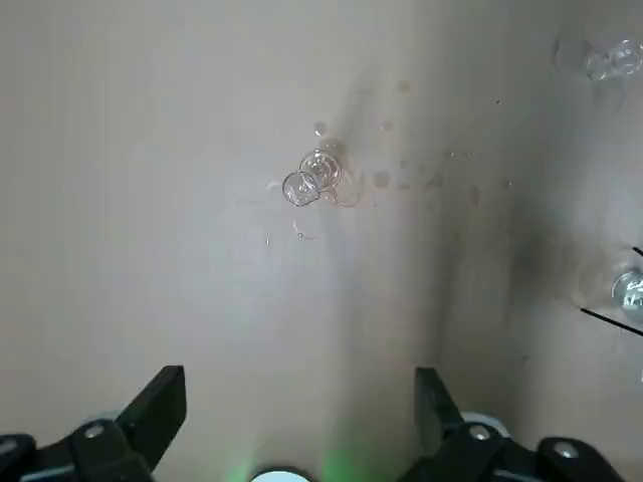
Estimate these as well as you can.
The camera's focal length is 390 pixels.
Depth estimate for point (559,145), please. I need it in centimetres. 53.8 cm.
Depth of point (207,378) from the viewer, in centimetres? That's 66.3 cm.
Kindly provide the distance between point (207,378) and point (395,68). I need it in centimetres. My estimate is 56.8 cm.
From the camera, how far is point (380,73), in centimetres? About 52.7 cm.
what depth is point (102,468) at
I need it in centimetres. About 7.7 cm from the camera.
